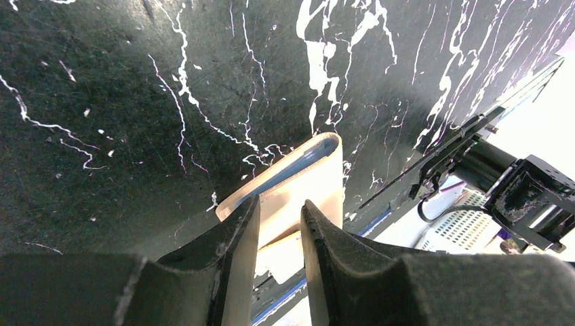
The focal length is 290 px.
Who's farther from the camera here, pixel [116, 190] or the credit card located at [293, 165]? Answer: the credit card located at [293, 165]
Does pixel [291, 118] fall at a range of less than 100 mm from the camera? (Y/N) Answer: N
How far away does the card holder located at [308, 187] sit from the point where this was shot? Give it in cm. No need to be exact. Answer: 17 cm
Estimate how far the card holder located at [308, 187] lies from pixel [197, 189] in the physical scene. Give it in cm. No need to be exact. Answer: 6 cm
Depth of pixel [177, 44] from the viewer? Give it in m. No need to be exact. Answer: 0.09 m
